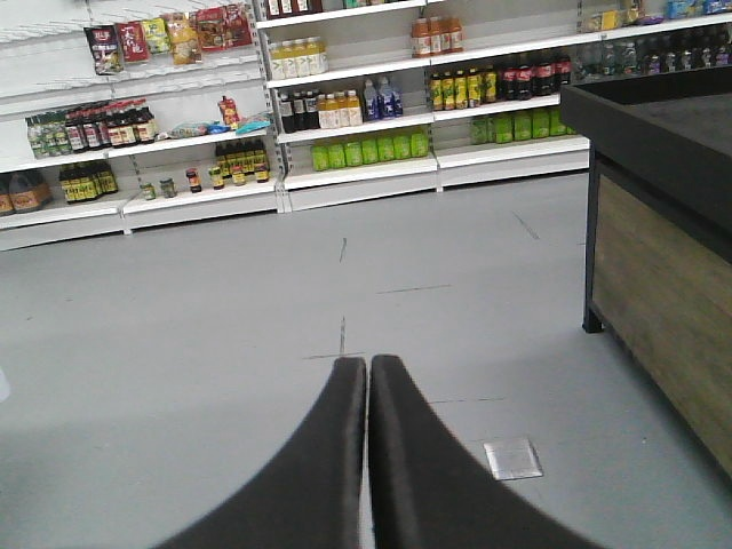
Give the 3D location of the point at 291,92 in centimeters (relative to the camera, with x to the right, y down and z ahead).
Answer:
(-41.7, -96.4, 330.8)

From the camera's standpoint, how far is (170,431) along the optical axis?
1.600 metres

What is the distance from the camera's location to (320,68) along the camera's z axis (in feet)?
10.081

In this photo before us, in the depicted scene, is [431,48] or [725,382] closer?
[725,382]

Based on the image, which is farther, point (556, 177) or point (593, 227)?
point (556, 177)

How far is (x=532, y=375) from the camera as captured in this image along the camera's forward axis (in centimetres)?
160.3

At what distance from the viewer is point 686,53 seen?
3.016 m

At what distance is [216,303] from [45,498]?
987mm

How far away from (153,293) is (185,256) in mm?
384

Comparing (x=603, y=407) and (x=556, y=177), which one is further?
(x=556, y=177)

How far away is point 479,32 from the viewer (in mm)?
3291

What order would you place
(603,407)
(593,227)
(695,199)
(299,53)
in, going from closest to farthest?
(695,199), (603,407), (593,227), (299,53)

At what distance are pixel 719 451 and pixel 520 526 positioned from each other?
50.20 inches

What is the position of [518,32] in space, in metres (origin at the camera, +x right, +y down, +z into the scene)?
(0.901, -1.302, 3.293)

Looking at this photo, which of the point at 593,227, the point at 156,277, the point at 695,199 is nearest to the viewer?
the point at 695,199

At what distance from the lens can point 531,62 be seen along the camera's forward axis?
126.52 inches

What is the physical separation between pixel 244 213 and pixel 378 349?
1751 millimetres

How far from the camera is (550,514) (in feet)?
3.888

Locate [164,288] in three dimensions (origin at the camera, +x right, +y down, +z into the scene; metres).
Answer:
(-0.874, 0.139, 2.507)

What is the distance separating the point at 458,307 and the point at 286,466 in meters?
1.969

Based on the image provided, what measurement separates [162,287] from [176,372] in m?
0.745

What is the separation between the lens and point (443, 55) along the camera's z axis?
3108mm

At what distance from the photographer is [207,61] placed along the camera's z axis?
3.313 m
